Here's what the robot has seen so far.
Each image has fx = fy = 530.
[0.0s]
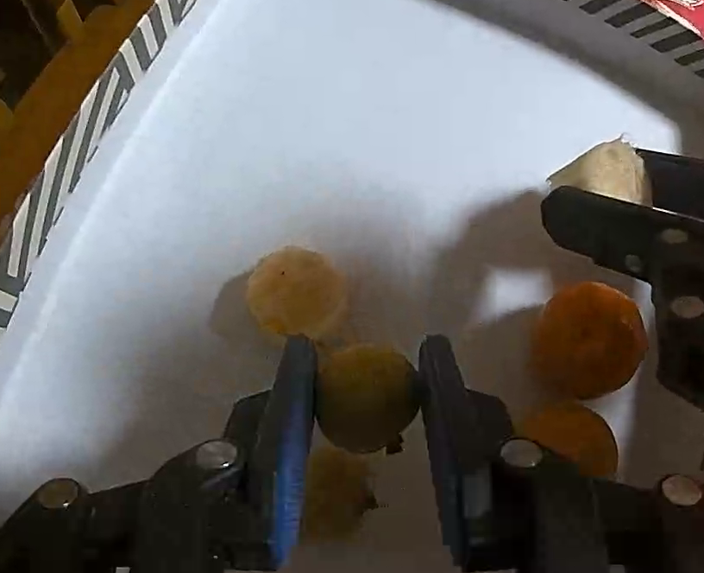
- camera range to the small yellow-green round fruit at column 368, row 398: 11.2cm
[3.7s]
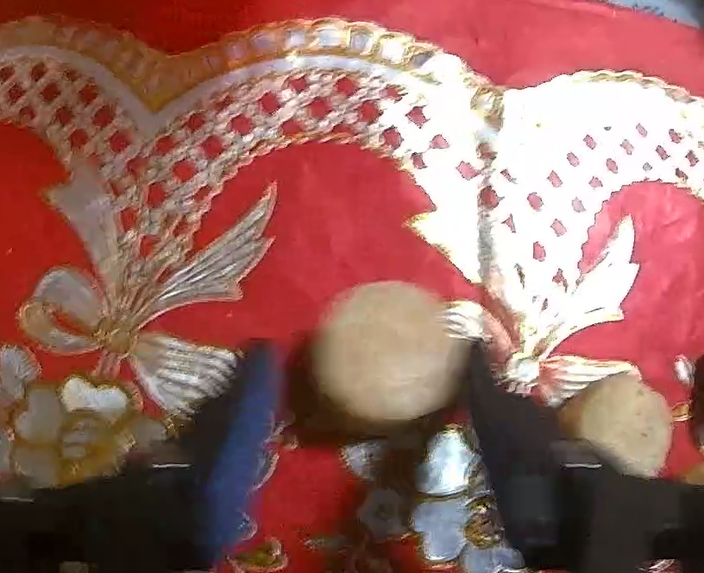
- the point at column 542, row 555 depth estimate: 7.0cm
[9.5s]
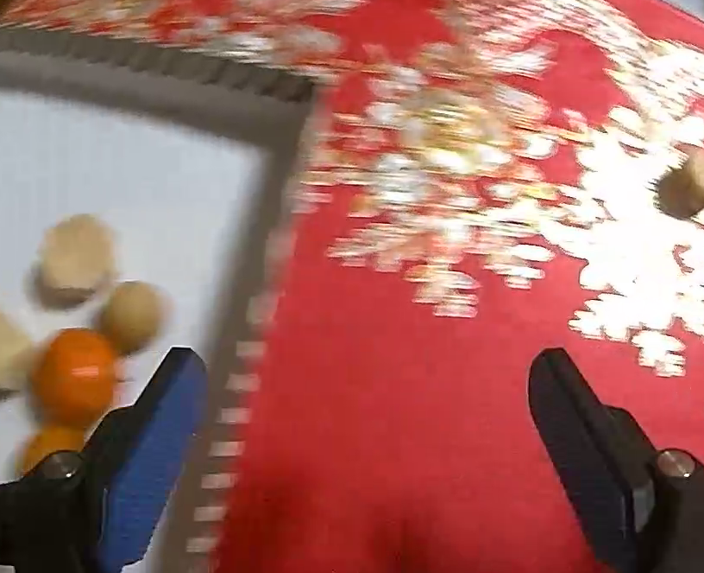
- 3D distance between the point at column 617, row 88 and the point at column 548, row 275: 12.5cm
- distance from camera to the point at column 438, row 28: 25.3cm
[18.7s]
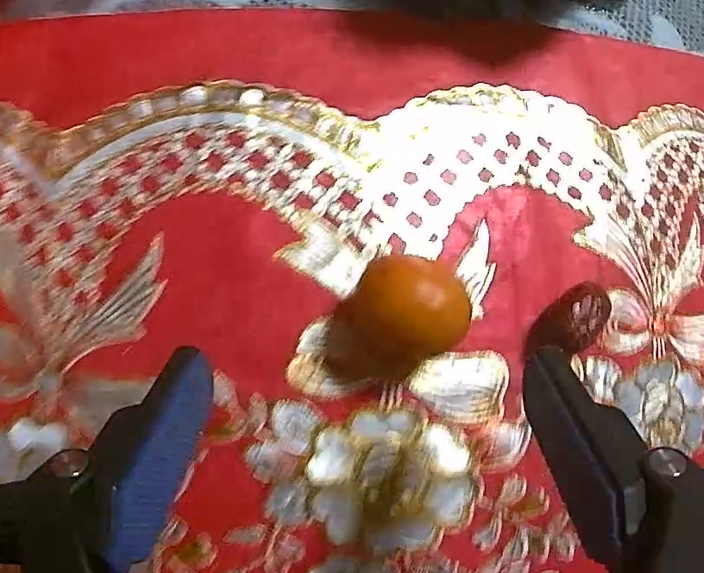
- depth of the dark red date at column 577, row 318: 16.1cm
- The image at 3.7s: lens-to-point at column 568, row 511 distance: 7.1cm
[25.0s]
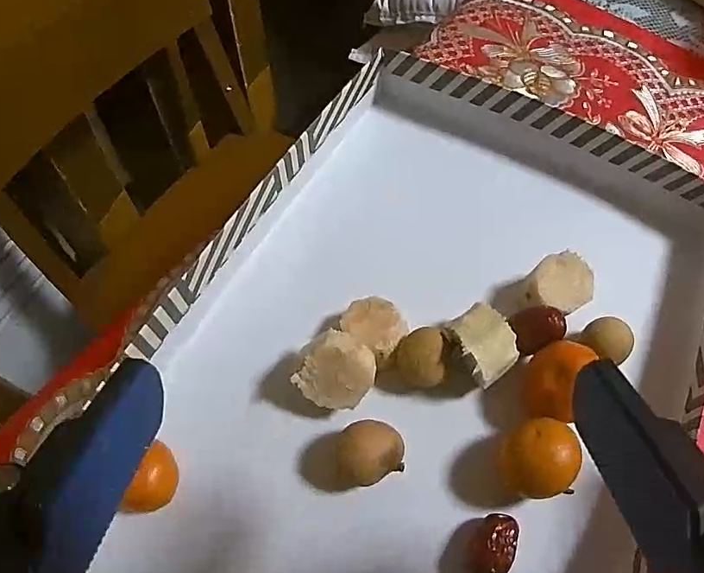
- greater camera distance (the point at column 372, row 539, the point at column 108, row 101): The point at column 108, row 101
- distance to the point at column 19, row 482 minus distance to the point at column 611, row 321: -14.9cm
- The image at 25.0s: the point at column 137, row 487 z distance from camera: 19.4cm
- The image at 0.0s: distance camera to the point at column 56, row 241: 14.5cm
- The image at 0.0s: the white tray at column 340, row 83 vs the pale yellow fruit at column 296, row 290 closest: The pale yellow fruit
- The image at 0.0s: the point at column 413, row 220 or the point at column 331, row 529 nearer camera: The point at column 331, row 529
